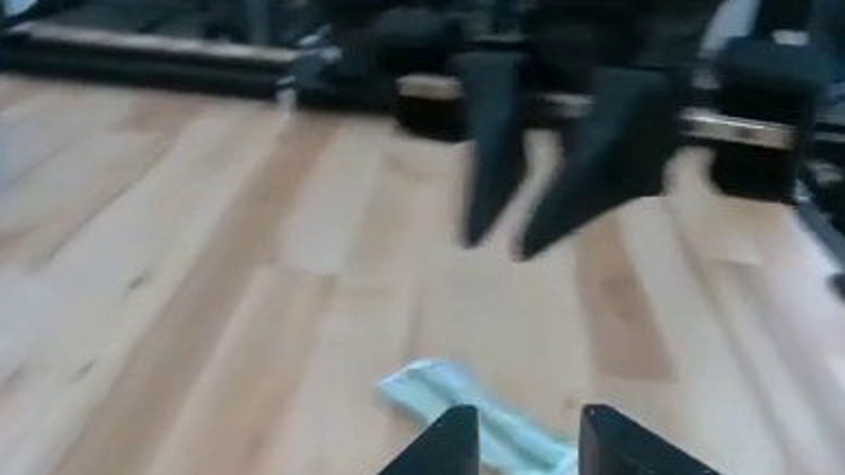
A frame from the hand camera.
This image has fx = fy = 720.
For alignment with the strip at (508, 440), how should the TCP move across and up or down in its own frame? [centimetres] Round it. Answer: Right 1 cm, then down 9 cm.
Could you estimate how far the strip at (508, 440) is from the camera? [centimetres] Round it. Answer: ~29 cm.
